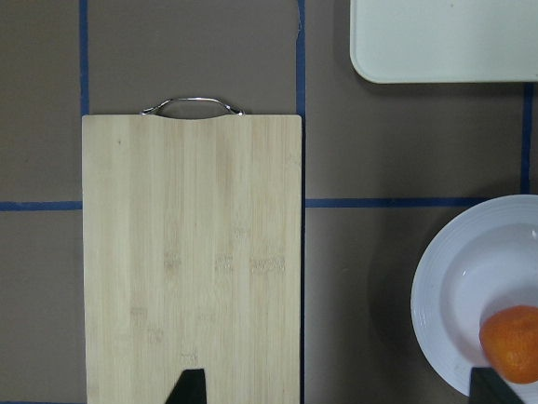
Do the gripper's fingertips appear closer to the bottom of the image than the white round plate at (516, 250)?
Yes
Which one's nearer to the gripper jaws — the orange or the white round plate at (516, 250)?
The orange
